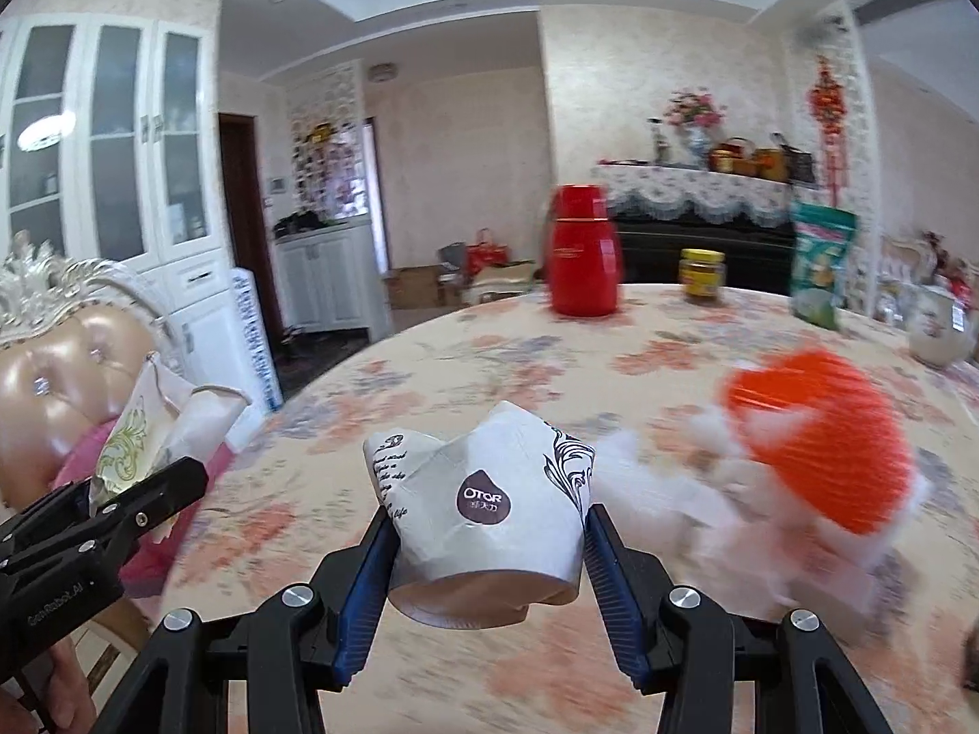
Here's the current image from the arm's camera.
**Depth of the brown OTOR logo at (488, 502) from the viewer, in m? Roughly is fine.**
~0.09 metres

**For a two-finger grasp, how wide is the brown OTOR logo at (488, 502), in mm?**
~13 millimetres

